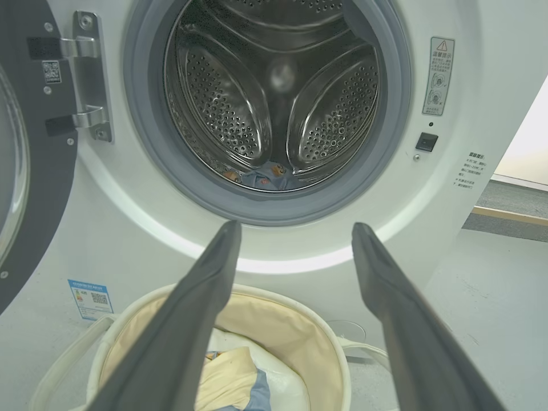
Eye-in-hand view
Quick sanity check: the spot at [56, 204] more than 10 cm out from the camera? yep
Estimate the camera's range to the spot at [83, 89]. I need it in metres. about 0.323 m
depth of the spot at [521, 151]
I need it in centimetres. about 119.9 cm
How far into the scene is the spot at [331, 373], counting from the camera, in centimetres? about 37.3 cm
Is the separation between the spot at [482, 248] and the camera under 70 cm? nope
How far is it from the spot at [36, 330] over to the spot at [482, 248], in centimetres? about 132.0 cm
